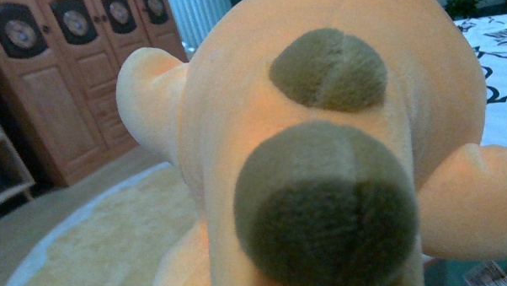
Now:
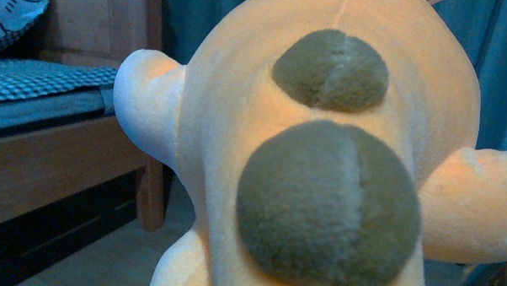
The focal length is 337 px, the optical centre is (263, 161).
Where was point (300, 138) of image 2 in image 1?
moved
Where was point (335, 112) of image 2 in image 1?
moved
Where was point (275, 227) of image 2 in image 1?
moved
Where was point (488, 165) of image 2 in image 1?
moved
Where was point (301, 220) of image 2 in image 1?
moved
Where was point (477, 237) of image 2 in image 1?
moved
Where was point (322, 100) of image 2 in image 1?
moved
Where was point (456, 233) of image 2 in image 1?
moved
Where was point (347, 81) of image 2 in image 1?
moved
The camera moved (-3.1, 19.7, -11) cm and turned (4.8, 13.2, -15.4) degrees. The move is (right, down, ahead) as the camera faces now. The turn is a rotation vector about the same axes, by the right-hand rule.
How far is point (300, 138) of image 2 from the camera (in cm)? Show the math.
Same point in image 1: it moved, so can't triangulate
Depth ≈ 6.8 cm
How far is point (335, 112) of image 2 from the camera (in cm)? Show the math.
Same point in image 1: it moved, so can't triangulate
Depth ≈ 6.8 cm
